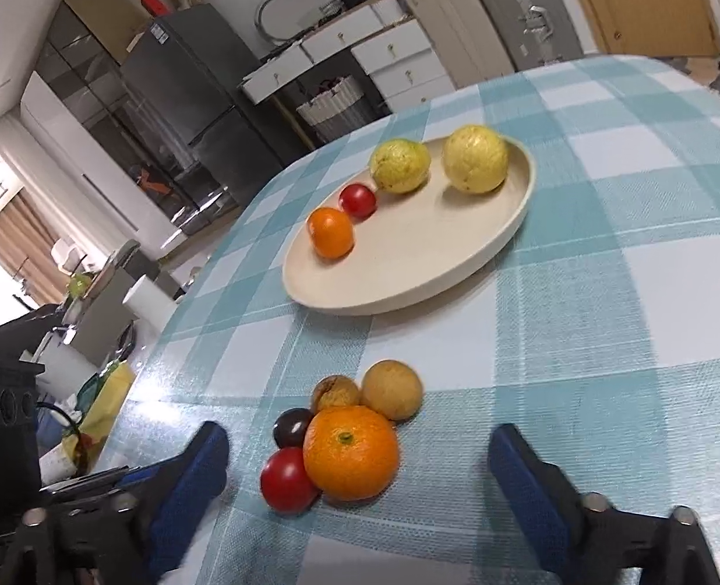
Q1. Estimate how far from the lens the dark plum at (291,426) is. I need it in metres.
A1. Roughly 0.167 m.

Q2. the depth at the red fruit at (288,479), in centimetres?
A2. Its depth is about 14.4 cm.

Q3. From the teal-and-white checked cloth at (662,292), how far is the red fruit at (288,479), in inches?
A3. My estimate is 8.1 in.

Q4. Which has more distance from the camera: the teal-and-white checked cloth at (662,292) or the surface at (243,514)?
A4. The surface at (243,514) is more distant.

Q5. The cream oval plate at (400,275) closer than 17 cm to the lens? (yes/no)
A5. No.

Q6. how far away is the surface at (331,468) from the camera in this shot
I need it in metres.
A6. It's about 0.131 m away.

